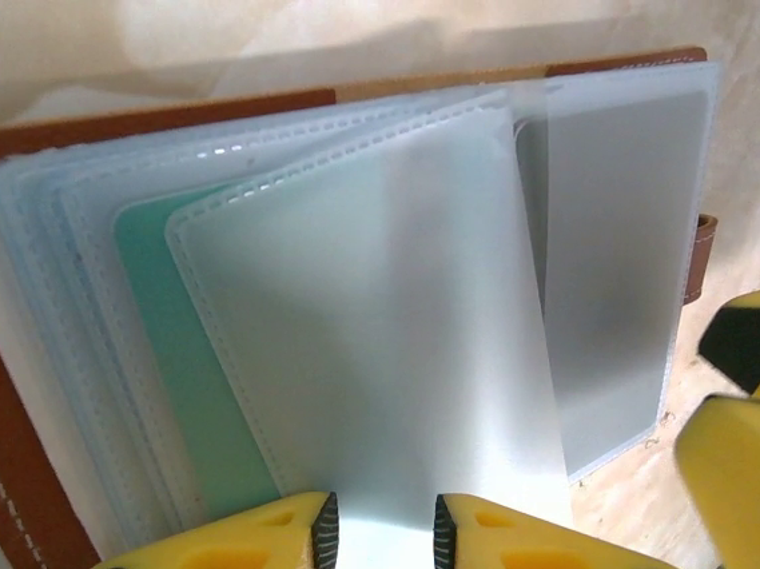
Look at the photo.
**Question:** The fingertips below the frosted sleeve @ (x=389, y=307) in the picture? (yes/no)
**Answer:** Yes.

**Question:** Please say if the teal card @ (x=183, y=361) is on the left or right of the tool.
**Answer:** Left, as far as I can tell.

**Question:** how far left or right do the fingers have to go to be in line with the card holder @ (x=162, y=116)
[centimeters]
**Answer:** 2.9 centimeters to the left, more or less.

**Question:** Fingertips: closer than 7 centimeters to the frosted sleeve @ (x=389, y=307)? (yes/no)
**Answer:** yes

